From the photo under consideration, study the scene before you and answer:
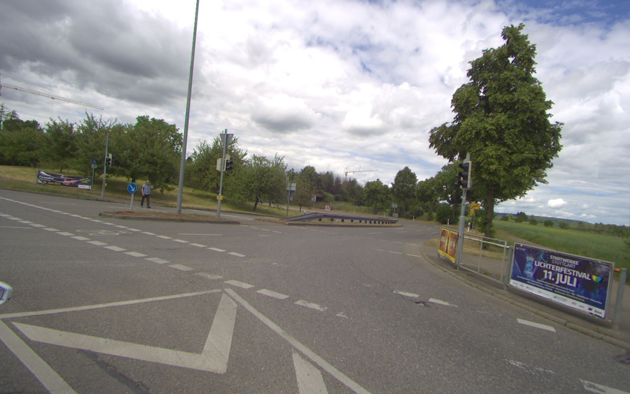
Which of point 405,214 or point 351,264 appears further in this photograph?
point 405,214

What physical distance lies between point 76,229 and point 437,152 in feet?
57.6

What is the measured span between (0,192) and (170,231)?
15.4m

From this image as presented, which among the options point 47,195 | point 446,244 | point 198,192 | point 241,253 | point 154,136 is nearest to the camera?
point 241,253

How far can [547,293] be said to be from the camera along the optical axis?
20.5ft

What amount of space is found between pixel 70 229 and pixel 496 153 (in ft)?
54.0

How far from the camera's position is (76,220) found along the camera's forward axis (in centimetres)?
1091

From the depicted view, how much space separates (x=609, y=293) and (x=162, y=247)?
8958mm

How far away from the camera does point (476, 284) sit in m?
7.63

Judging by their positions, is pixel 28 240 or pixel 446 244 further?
pixel 446 244

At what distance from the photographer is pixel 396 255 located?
37.2ft

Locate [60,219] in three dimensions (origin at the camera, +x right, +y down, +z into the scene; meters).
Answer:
(-8.43, 0.42, 10.69)

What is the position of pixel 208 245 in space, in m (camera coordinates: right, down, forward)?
(-3.03, 1.07, 9.11)

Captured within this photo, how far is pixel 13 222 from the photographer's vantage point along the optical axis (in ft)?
30.0

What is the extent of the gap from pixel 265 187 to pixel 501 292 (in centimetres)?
3110

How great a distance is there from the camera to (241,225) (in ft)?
53.4

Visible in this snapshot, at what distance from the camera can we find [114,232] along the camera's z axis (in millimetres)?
9274

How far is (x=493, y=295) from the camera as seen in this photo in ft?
22.3

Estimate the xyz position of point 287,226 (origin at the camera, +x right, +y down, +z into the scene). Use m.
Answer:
(-1.73, 1.19, 19.29)

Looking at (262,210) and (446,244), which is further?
(262,210)

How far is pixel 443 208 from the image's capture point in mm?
57786

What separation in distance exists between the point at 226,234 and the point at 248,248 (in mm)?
2713

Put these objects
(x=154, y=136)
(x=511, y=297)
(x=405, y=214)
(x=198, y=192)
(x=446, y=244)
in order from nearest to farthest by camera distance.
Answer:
(x=511, y=297) < (x=446, y=244) < (x=154, y=136) < (x=198, y=192) < (x=405, y=214)
